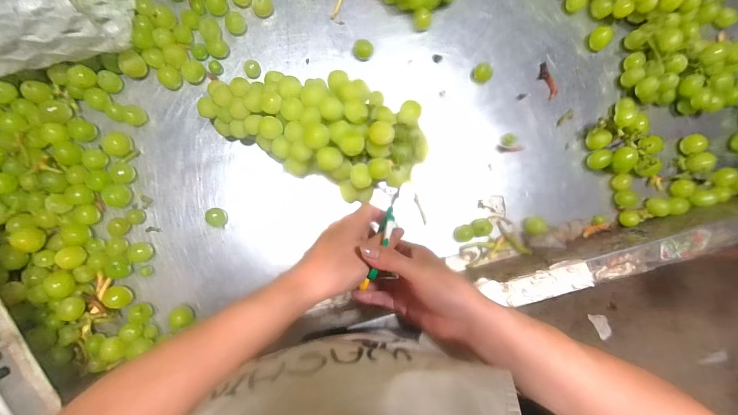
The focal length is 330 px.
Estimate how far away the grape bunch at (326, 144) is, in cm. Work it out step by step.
Endpoints: (214, 80), (409, 177)
True size ≈ 24.0 cm
Apparent size = √((409 - 214)² + (177 - 80)²) = 218 px
Depth = focal length × true size / apparent size = 330 × 24.0 / 218 = 36.3 cm
